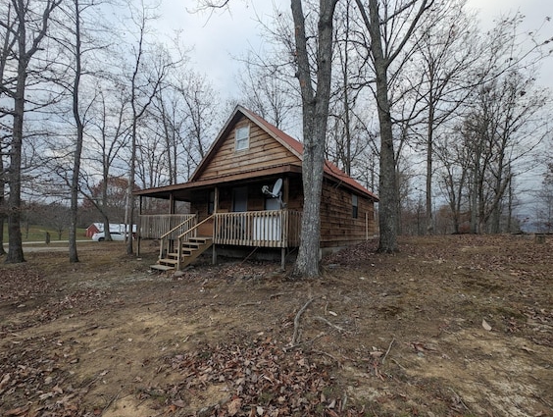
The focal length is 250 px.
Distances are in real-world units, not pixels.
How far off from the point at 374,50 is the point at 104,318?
1145 centimetres

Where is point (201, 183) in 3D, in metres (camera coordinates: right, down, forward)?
(-3.04, -0.97, 10.42)

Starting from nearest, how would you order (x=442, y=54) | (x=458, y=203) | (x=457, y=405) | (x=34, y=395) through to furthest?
(x=457, y=405) → (x=34, y=395) → (x=442, y=54) → (x=458, y=203)

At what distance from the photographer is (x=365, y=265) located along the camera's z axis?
24.6 feet

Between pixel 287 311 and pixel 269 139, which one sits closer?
pixel 287 311

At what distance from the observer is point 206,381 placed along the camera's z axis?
2815mm

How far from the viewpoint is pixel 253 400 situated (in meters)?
2.48

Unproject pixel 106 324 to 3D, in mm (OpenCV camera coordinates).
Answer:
(-3130, 2142, 4662)

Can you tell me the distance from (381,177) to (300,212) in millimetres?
3276

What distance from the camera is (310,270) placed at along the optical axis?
618 cm

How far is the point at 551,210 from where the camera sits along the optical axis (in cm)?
2791

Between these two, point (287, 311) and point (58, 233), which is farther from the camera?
point (58, 233)

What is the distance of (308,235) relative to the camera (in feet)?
20.6

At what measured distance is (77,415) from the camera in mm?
2409

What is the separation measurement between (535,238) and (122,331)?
1322 cm

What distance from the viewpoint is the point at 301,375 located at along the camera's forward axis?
2.80m

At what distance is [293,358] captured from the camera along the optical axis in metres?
3.13

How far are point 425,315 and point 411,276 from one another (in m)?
2.23

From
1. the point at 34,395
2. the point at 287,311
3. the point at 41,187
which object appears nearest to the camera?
the point at 34,395

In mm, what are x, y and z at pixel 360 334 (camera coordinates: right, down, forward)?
(1241, 1858, 3636)

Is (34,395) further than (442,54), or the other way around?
(442,54)

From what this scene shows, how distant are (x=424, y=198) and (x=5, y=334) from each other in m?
37.0

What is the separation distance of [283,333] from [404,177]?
27396 millimetres
